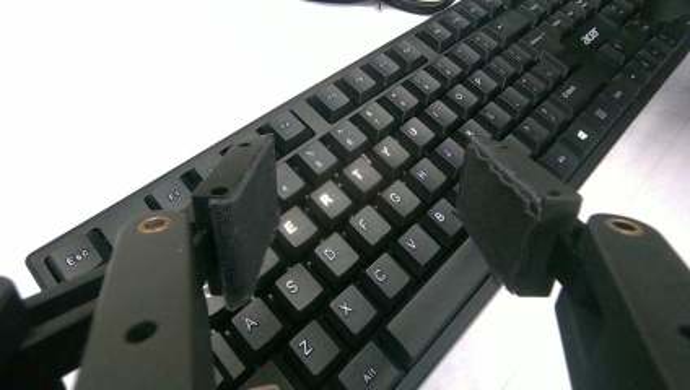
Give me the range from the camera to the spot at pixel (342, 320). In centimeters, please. 12.6 cm
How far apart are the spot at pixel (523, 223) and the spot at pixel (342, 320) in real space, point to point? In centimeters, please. 7.4 cm
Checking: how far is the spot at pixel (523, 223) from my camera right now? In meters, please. 0.078 m
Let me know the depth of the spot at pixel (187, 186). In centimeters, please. 14.3 cm
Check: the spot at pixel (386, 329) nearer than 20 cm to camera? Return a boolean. True
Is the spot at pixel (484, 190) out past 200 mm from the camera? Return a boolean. False
